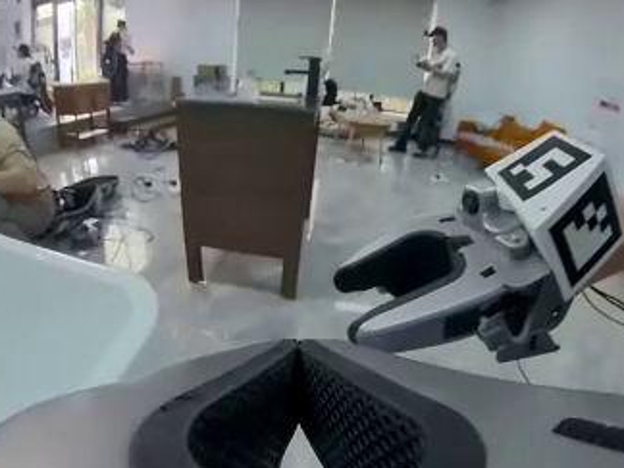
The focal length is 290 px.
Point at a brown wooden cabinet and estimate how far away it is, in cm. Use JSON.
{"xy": [245, 182], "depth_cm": 101.8}
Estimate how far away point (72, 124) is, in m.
2.915
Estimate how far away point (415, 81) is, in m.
4.865
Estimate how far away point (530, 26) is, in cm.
319.1
